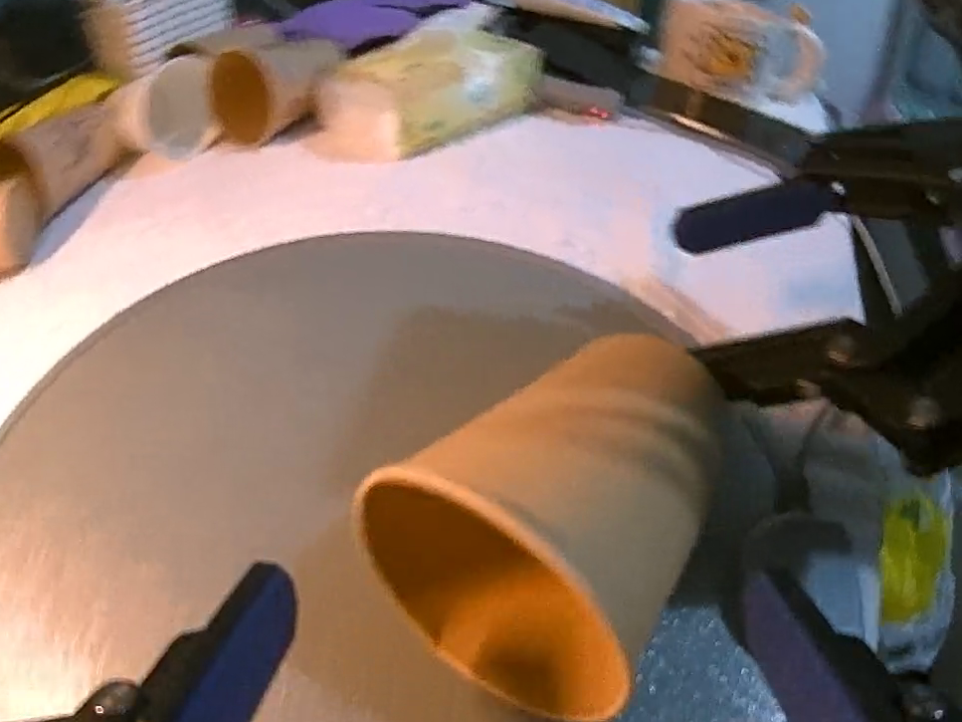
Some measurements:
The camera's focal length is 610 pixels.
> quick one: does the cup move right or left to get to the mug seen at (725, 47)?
Right
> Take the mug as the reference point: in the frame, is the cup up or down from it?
Down
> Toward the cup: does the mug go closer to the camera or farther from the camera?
Closer
